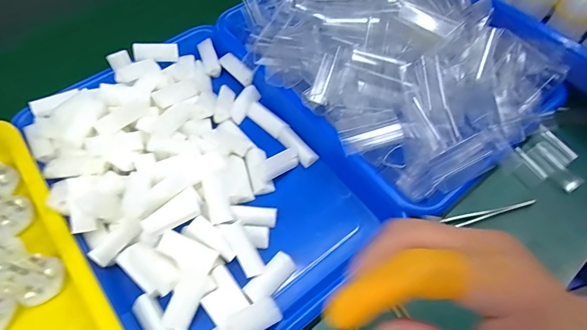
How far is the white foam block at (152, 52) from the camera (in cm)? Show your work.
Edge pixels: (132, 52), (178, 52)
Actual span: about 5.0 cm
Span in the image = 178 - 132 = 46 px
Focal length: about 380 px
Distance = focal length * actual span / span in the image = 380 * 5.0 / 46 = 41.3 cm
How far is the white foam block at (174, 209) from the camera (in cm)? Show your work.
Edge pixels: (143, 231), (199, 197)
Actual span: about 5.5 cm
Span in the image = sqrt((199 - 143)^2 + (231 - 197)^2) = 66 px
Distance = focal length * actual span / span in the image = 380 * 5.5 / 66 = 31.7 cm
